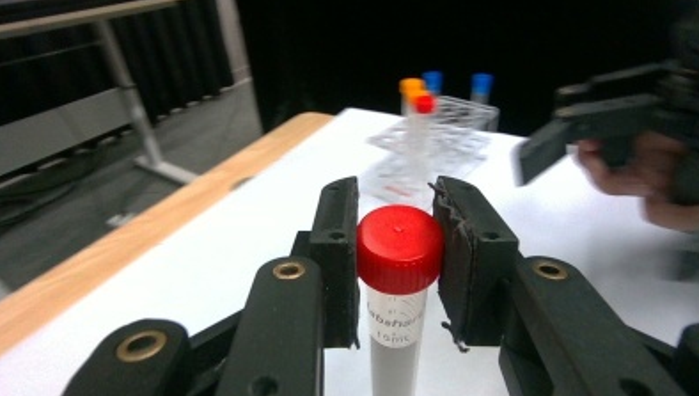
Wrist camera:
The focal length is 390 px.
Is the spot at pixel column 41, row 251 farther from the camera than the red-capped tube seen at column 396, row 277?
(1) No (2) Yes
(2)
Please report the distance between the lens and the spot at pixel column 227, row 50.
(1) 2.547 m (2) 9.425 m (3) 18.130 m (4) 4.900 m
(1)
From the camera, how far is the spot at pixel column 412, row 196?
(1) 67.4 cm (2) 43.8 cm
(2)
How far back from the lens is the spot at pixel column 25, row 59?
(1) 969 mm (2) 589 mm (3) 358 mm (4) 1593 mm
(4)
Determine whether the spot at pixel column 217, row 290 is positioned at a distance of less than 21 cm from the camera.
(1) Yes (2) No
(2)
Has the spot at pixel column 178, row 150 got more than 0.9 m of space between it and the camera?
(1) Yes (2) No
(1)
